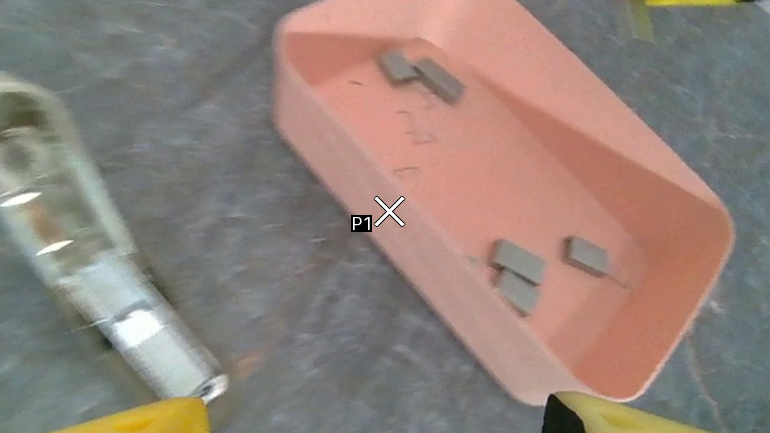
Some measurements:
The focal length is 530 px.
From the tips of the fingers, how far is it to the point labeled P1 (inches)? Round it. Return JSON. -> {"estimate_in": 4}
